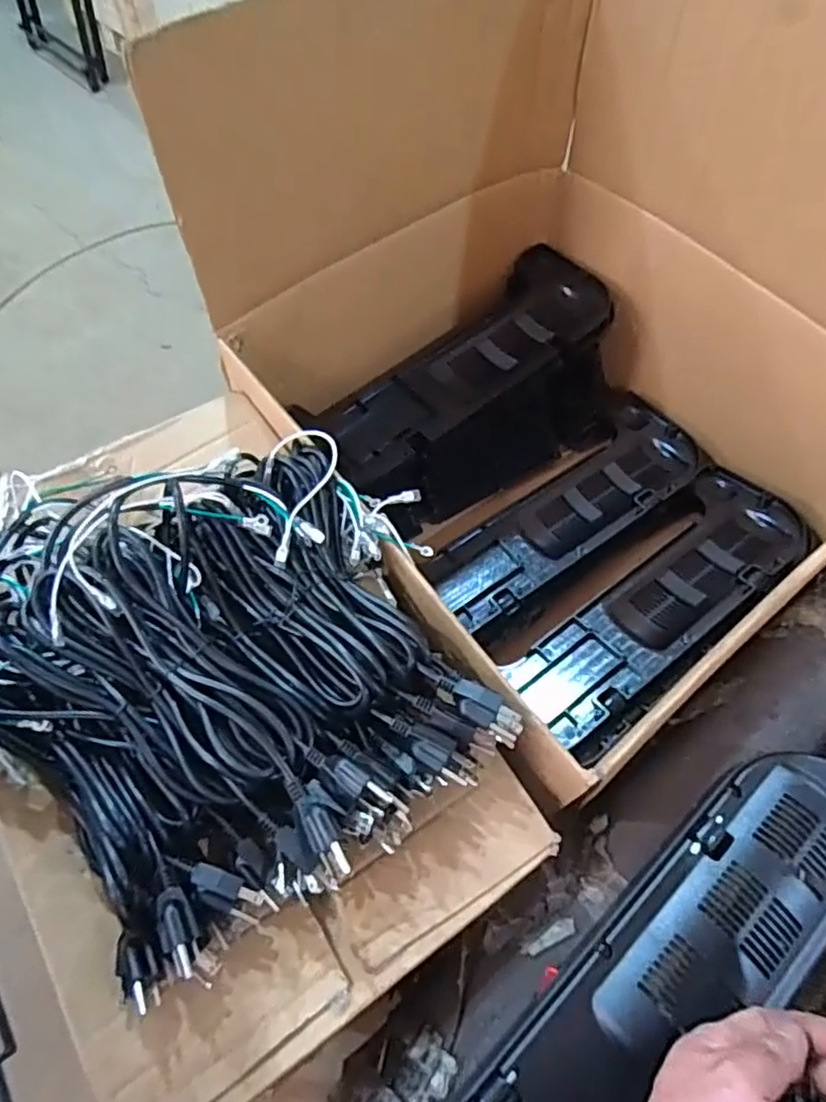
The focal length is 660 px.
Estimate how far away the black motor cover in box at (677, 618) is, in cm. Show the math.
Opposite edges: (547, 728), (777, 497)
Real size ≈ 39.0 cm
Size in the image = √((777 − 547)² + (728 − 497)²) = 326 px
Distance from the camera = focal length × real size / size in the image = 660 × 39.0 / 326 = 79.0 cm
